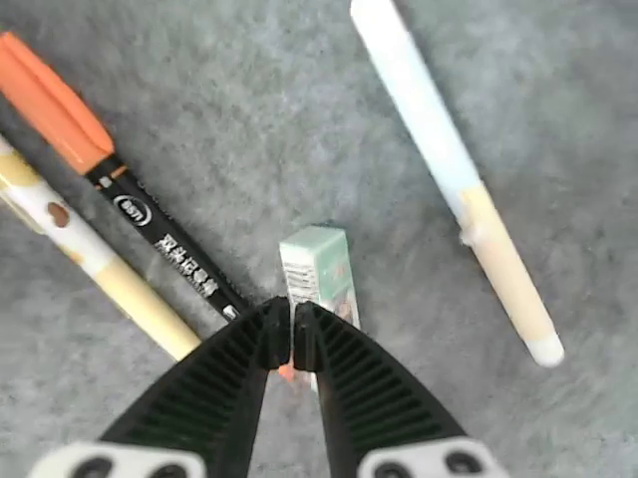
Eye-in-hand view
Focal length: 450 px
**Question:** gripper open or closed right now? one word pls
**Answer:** Closed

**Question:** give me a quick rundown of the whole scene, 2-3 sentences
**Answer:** Three pens or markers lie on a mottled grey surface: a dark one with an orange cap and a yellow and white one on the left, and a pale blue and peach one on the right. A small block with a mint-green end sits near the middle, partly hidden by the gripper fingers coming in from the bottom.

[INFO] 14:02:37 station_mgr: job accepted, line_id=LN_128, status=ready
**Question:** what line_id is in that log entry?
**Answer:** The line_id is LN_128.

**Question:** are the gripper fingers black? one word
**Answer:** Yes

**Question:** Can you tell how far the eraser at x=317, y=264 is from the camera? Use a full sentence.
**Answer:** Relative to the camera, the eraser at x=317, y=264 sits at a depth of 5.4 inches.

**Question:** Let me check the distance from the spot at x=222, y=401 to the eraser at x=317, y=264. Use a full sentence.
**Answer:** The estimated distance from the eraser at x=317, y=264 to the spot at x=222, y=401 is 2.2 inches.

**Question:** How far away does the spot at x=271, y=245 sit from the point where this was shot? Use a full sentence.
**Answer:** The spot at x=271, y=245 appears at a camera distance of 6.0 inches.

